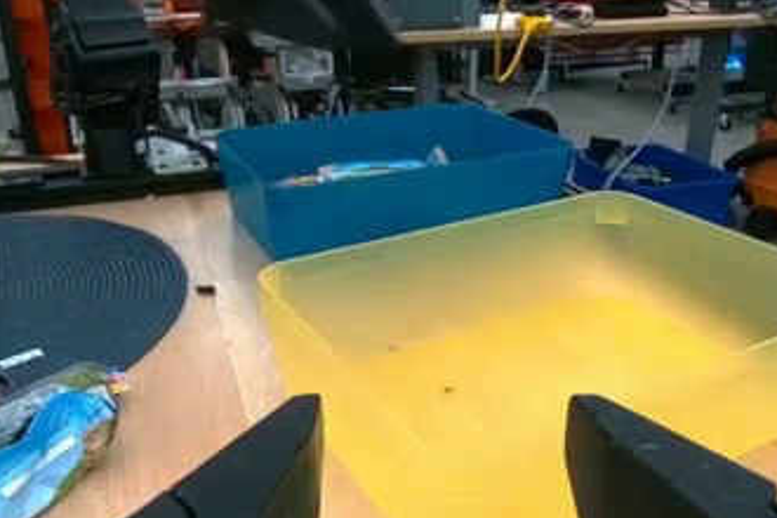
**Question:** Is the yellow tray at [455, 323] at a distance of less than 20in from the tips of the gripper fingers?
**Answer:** Yes

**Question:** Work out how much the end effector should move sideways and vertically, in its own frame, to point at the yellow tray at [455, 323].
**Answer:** 1.5in to the right and 4.8in down

